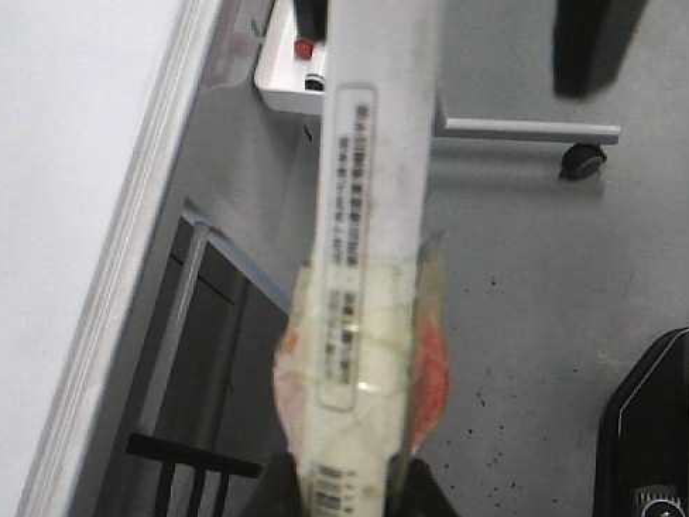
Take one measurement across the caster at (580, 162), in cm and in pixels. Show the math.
Real size ≈ 6.5 cm
Edge pixels: (562, 162), (604, 162)
Size in pixels = 604 − 562 = 42 px
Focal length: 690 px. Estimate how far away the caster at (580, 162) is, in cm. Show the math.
Depth = focal length × real size / size in pixels = 690 × 6.5 / 42 = 106.8 cm
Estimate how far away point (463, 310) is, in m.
1.12
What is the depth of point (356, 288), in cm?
9.3
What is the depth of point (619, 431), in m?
0.92
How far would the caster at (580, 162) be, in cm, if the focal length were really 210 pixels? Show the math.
Depth = focal length × real size / size in pixels = 210 × 6.5 / 42 = 32.5 cm
